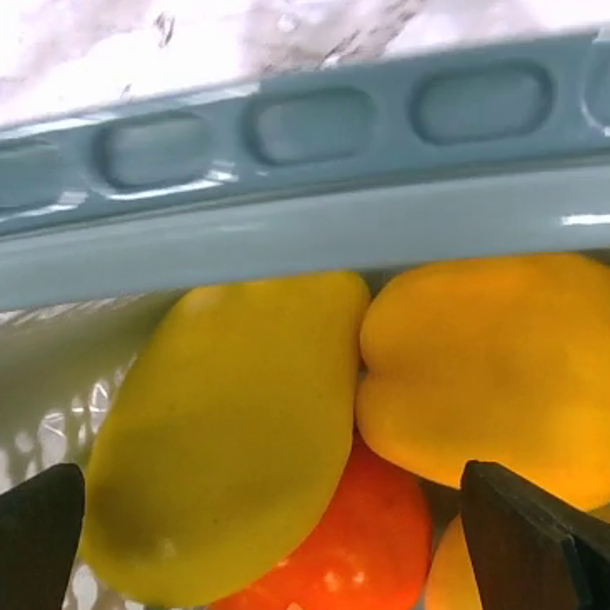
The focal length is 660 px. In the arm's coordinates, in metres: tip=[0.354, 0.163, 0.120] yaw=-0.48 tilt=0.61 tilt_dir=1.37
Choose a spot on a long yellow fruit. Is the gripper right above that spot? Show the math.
Long yellow fruit: at (224, 434)
Where the gripper would land: (271, 475)
Error right in the picture ≈ -0.010 m
Error up in the picture ≈ 0.011 m
Picture right, in the arm's axes = (cos(yaw), sin(yaw)) = (cos(-0.48), sin(-0.48)) = (0.887, -0.462)
Picture up, in the arm's axes = (-sin(yaw), cos(yaw)) = (0.462, 0.887)
Move = error right · picture right + error up · picture up = -0.010 · (0.887, -0.462) + 0.011 · (0.462, 0.887) = (-0.004, 0.014) m
Goal = tip + move = (0.354, 0.163) + (-0.004, 0.014) = (0.350, 0.177) m
Distance to move = √((-0.004)² + 0.014²) = 0.015 m
Lined up (within 0.02 m)? 0.015 < 0.02, so yes
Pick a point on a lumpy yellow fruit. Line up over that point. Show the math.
Lumpy yellow fruit: at (524, 375)
Where the gripper would land: (271, 475)
Error right in the picture ≈ 0.057 m
Error up in the picture ≈ 0.018 m
Picture right, in the arm's axes = (cos(yaw), sin(yaw)) = (cos(-0.48), sin(-0.48)) = (0.887, -0.462)
Picture up, in the arm's axes = (-sin(yaw), cos(yaw)) = (0.462, 0.887)
Move = error right · picture right + error up · picture up = 0.057 · (0.887, -0.462) + 0.018 · (0.462, 0.887) = (0.059, -0.010) m
Goal = tip + move = (0.354, 0.163) + (0.059, -0.010) = (0.413, 0.153) m
Distance to move = √(0.059² + (-0.010)²) = 0.060 m
Already lined up (within 0.02 m)? 0.060 ≥ 0.02, so no
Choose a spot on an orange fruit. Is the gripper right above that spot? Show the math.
Orange fruit: at (332, 567)
Where the gripper would land: (271, 475)
Error right in the picture ≈ 0.011 m
Error up in the picture ≈ -0.037 m
Picture right, in the arm's axes = (cos(yaw), sin(yaw)) = (cos(-0.48), sin(-0.48)) = (0.887, -0.462)
Picture up, in the arm's axes = (-sin(yaw), cos(yaw)) = (0.462, 0.887)
Move = error right · picture right + error up · picture up = 0.011 · (0.887, -0.462) + (-0.037) · (0.462, 0.887) = (-0.007, -0.038) m
Goal = tip + move = (0.354, 0.163) + (-0.007, -0.038) = (0.347, 0.125) m
Distance to move = √((-0.007)² + (-0.038)²) = 0.039 m
Lined up (within 0.02 m)? 0.039 ≥ 0.02, so no
